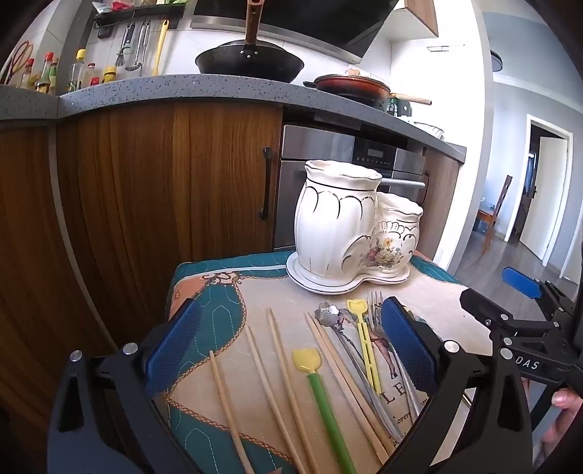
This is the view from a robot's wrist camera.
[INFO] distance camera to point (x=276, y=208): 0.496 meters.
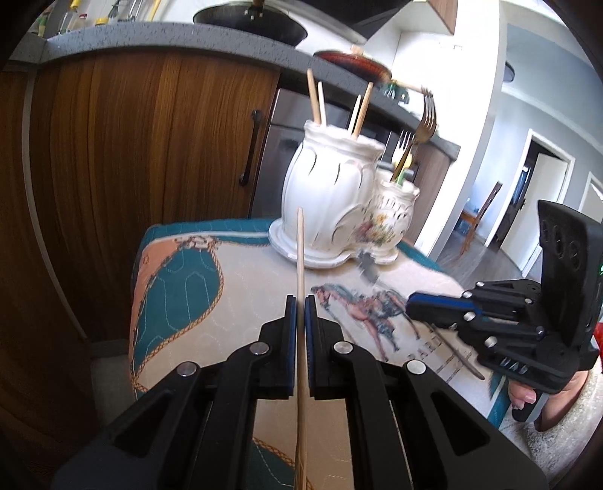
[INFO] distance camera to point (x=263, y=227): 0.312 meters.
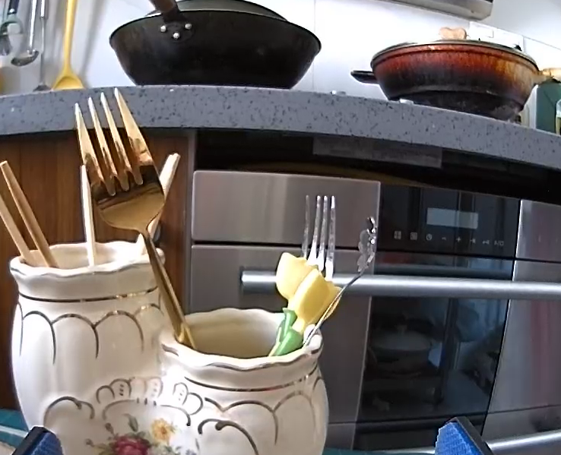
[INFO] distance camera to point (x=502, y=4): 1.100 meters.
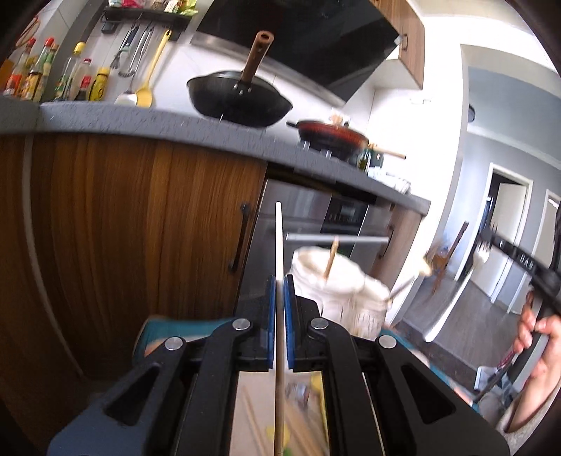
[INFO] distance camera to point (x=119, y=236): 0.301 meters.
